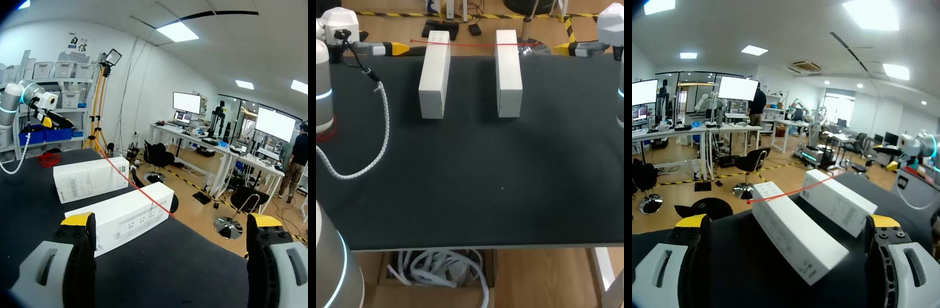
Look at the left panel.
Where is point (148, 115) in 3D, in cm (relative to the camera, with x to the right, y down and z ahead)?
(-16.1, -93.8, 319.3)

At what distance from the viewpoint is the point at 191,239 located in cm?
31.5

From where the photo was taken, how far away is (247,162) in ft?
4.405

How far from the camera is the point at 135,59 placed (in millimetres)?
2351

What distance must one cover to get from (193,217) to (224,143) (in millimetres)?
1065

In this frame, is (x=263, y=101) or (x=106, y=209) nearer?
(x=106, y=209)

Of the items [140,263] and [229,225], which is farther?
[229,225]

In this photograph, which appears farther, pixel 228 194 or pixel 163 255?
pixel 228 194

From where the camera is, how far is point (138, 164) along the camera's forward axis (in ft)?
7.930

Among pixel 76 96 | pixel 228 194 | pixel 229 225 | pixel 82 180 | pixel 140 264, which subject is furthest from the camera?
pixel 228 194

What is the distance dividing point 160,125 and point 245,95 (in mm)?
4458

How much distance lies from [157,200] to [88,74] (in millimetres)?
1951

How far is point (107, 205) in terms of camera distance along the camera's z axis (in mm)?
270

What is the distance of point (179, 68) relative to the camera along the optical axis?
3.222m

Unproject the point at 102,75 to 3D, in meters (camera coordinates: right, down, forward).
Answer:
(-0.748, -1.076, 1.551)

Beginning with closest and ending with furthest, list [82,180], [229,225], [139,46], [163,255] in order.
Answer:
[163,255]
[82,180]
[229,225]
[139,46]

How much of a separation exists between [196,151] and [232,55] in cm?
293.6

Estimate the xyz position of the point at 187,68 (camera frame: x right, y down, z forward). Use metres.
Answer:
(0.912, -2.583, 3.419)

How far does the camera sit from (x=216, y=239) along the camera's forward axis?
1.081 metres

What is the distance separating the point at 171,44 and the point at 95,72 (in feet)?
6.090

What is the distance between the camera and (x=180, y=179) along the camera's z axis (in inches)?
88.11

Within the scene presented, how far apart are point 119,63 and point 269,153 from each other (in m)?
3.022

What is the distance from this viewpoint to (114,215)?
246 mm
